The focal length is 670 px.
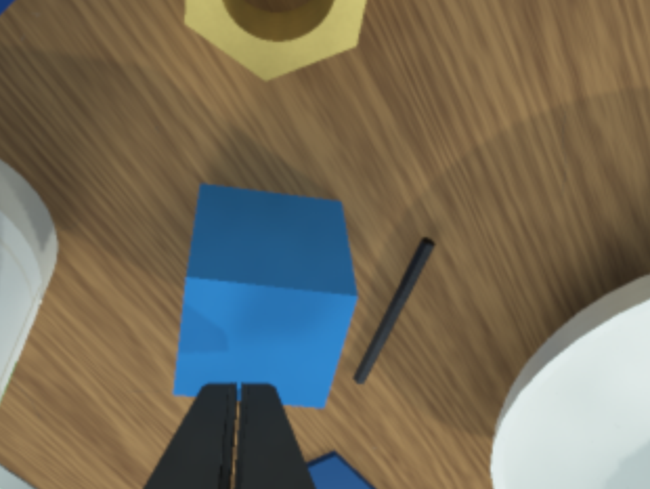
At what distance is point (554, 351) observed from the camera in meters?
0.17

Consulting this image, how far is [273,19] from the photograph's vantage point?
0.434 ft

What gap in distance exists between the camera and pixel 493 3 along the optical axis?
0.456ft

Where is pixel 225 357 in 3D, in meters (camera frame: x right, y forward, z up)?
(-0.022, 0.146, -0.024)

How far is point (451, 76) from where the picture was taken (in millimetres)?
148

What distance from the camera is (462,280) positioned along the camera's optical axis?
0.18 m

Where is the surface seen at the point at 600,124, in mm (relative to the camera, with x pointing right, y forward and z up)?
(64, 159, 28)

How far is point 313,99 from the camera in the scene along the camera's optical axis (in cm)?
14.9

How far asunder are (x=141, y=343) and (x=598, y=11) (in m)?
0.14

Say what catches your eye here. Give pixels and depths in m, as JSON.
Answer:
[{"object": "nut", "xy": [294, 28], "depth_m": 0.127}, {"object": "block", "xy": [265, 294], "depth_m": 0.136}]

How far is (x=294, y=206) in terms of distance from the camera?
0.16 m

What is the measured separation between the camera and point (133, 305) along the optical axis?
18.2 cm
